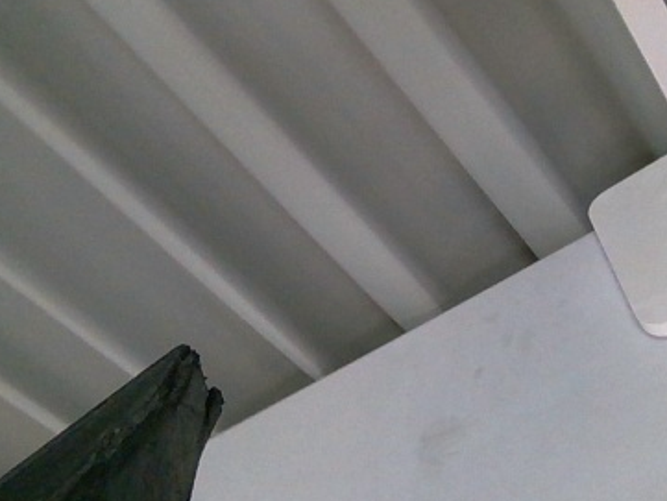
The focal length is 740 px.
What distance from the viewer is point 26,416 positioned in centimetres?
84.4

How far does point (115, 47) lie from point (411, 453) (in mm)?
394

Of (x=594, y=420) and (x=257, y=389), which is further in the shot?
(x=257, y=389)

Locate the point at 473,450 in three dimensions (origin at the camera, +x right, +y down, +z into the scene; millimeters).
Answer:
(100, 142, 522)

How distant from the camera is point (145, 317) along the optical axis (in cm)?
76.7

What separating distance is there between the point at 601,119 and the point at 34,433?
27.06 inches

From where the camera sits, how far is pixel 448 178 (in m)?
0.656

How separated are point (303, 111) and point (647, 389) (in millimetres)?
348

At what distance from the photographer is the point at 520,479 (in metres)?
0.474

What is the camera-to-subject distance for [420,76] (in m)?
0.574

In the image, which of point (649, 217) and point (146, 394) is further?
point (649, 217)

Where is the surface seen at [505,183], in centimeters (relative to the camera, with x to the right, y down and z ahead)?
(14.8, -5.7, 62.2)

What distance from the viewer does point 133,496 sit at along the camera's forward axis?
3.27 inches

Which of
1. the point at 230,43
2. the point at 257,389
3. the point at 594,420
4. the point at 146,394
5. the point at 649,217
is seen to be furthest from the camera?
the point at 257,389

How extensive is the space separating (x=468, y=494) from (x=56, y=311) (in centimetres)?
43.9

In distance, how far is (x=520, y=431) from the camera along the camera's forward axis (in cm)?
50.3

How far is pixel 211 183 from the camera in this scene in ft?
2.216

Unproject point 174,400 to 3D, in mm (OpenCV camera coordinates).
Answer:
(-18, 17, 89)

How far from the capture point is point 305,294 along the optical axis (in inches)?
29.21

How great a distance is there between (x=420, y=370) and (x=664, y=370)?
225mm

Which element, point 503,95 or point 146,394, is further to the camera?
point 503,95

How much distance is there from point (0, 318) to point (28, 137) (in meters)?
0.218

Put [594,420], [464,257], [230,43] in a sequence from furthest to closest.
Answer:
[464,257] > [230,43] > [594,420]
